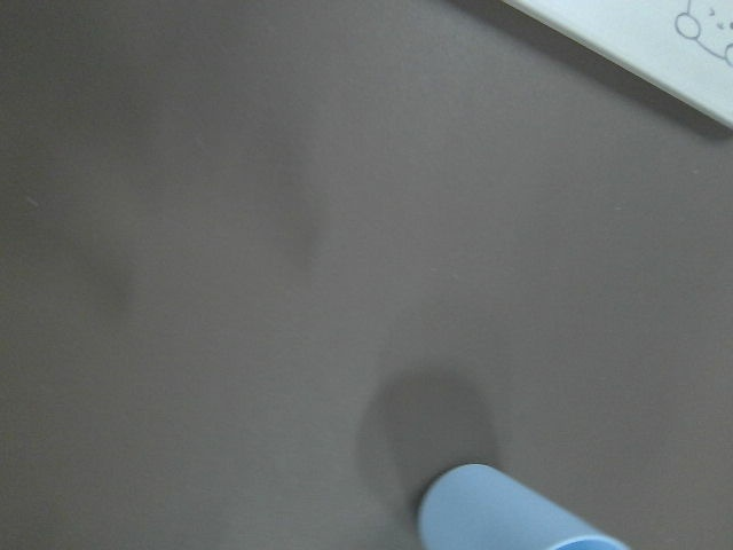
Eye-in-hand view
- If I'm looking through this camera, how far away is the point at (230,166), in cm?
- Maybe 22.0cm.
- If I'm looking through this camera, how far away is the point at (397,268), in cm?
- Close to 25.4cm.
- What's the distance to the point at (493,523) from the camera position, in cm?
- Roughly 22.3cm.
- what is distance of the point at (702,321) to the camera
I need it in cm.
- Maybe 33.1cm.
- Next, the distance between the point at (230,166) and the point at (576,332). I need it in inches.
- That's roughly 8.1in.
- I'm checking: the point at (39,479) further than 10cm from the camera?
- yes
